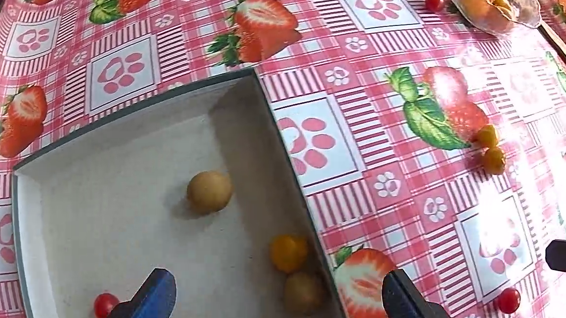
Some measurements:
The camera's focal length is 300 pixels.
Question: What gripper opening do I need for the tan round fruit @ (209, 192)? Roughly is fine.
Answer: ~3cm.

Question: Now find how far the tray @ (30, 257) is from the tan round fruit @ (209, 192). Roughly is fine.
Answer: ~16cm.

